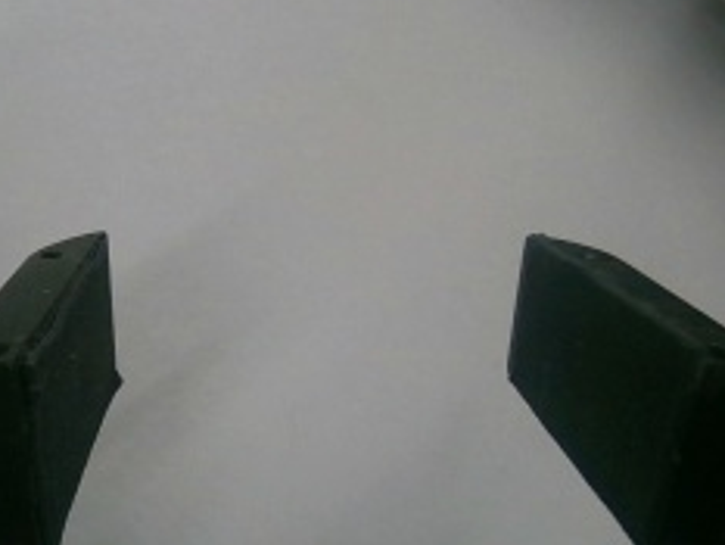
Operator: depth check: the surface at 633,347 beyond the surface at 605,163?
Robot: No
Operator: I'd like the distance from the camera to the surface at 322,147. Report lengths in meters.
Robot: 0.206
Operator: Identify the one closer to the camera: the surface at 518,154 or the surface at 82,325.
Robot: surface at 82,325
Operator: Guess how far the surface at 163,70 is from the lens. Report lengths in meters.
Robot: 0.190
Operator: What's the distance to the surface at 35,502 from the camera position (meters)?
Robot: 0.068
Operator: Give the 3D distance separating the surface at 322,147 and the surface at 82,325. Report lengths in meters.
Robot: 0.133
